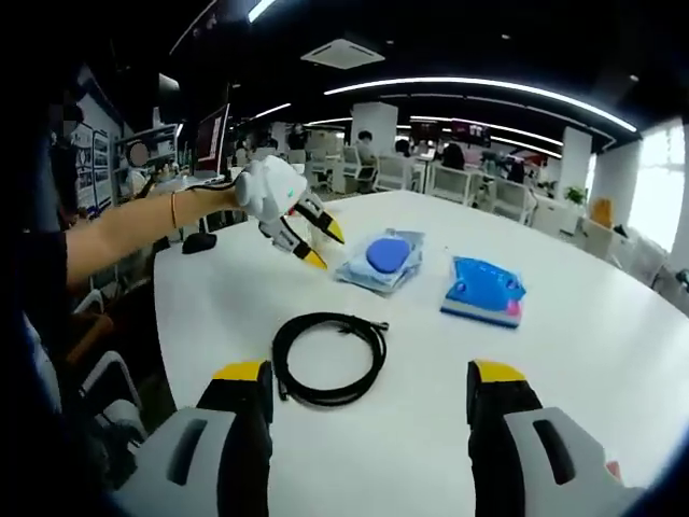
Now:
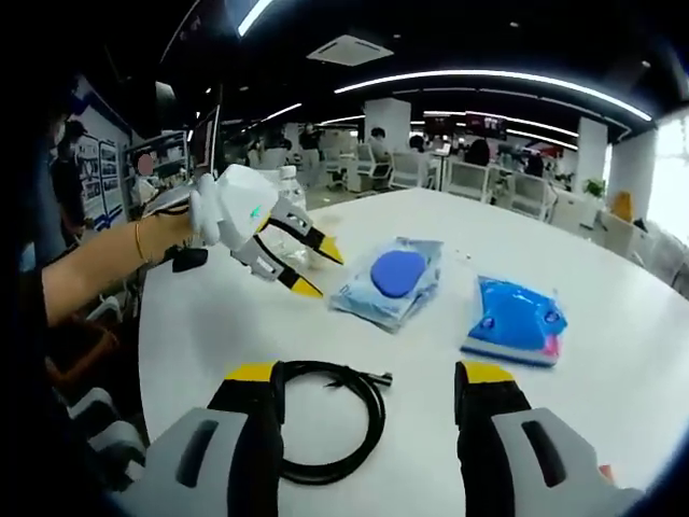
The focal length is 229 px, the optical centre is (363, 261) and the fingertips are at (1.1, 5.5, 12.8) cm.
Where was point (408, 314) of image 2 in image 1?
[397, 284]
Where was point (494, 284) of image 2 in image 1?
[465, 260]
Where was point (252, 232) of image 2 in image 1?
[286, 208]
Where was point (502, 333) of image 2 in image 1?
[472, 295]
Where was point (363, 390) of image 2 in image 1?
[368, 334]
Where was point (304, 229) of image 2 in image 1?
[317, 213]
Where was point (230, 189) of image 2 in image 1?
[271, 173]
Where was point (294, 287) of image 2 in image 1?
[306, 258]
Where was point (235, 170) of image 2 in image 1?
[271, 160]
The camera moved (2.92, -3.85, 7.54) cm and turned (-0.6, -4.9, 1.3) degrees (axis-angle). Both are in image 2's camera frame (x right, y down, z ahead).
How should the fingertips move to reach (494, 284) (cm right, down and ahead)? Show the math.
Match in image 1: (465, 260)
Lens distortion: too large to triangulate
Depth by eye ≈ 25.2 cm
Right of the camera ≈ 16.3 cm
Down from the camera ≈ 2.9 cm
Offset = (right, down, depth) − fingertips = (16.3, 2.9, 25.2) − (1.1, 5.5, 12.8) = (15.2, -2.6, 12.4) cm
Would closing now pinch that exact spot? no
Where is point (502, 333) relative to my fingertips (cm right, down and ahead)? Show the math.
Match in image 1: (472, 295)
Lens distortion: too large to triangulate
Depth by eye ≈ 21.8 cm
Right of the camera ≈ 15.8 cm
Down from the camera ≈ 8.2 cm
Offset = (right, down, depth) − fingertips = (15.8, 8.2, 21.8) − (1.1, 5.5, 12.8) = (14.7, 2.7, 9.0) cm
Would closing now pinch that exact spot? no
